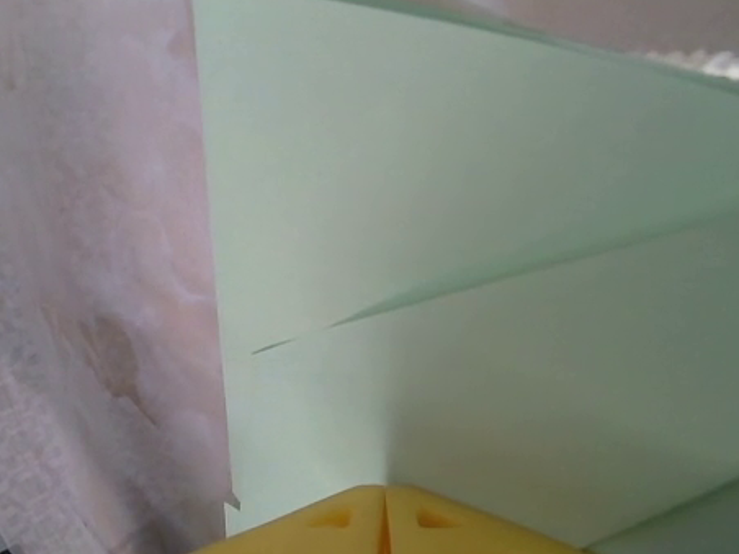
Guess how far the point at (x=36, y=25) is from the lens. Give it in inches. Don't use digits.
six inches
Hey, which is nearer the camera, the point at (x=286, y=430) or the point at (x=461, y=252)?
the point at (x=461, y=252)
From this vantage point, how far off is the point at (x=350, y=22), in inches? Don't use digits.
three inches
